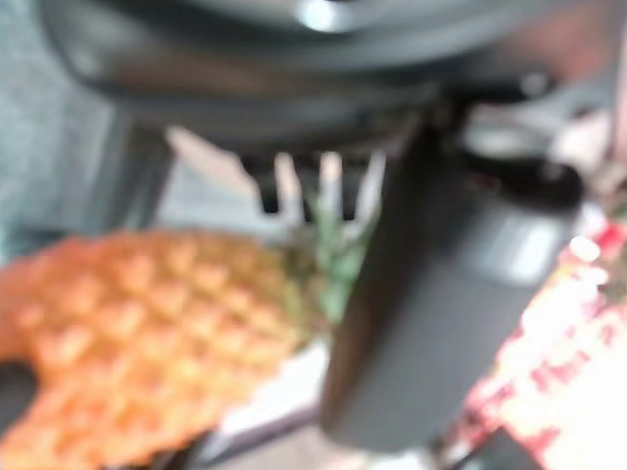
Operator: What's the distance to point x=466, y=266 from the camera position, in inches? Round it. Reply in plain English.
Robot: Point x=466, y=266 is at a depth of 2 in.
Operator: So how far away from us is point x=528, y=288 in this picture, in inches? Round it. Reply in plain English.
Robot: In this image, the depth of point x=528, y=288 is roughly 2 in.
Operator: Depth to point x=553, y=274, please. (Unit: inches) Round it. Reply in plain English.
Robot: The distance from the camera to point x=553, y=274 is 2 in.
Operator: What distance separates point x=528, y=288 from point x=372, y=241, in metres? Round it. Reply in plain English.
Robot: In the real scene, point x=528, y=288 and point x=372, y=241 are separated by 0.03 m, point to point.
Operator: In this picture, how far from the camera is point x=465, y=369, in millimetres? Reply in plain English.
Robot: Point x=465, y=369 is at a depth of 79 mm.
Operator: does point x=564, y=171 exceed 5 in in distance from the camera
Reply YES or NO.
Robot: NO
